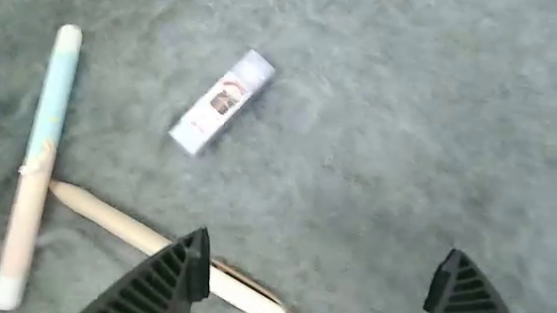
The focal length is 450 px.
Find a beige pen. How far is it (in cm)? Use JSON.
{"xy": [14, 266], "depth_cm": 21.2}
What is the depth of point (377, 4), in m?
0.25
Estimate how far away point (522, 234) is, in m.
0.23
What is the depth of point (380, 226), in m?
0.22
